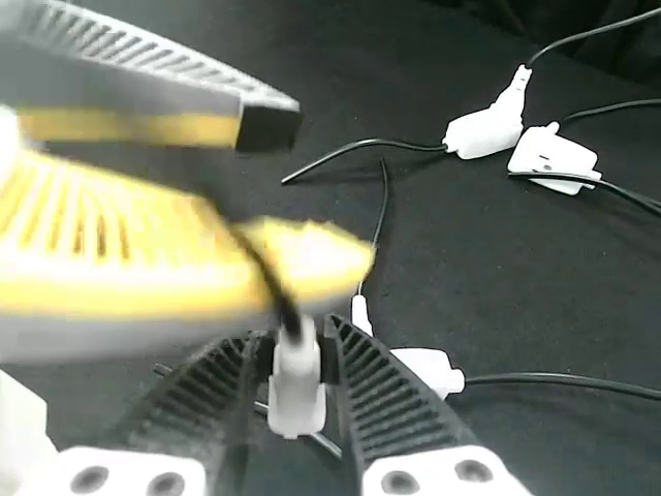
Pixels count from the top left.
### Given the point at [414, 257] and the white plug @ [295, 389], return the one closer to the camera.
the white plug @ [295, 389]

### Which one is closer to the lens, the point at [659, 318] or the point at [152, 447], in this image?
the point at [152, 447]

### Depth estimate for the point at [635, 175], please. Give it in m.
0.333 m

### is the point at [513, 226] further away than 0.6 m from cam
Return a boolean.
false

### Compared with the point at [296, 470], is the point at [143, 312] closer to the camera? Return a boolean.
true

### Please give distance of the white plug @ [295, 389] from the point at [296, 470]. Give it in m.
0.122 m

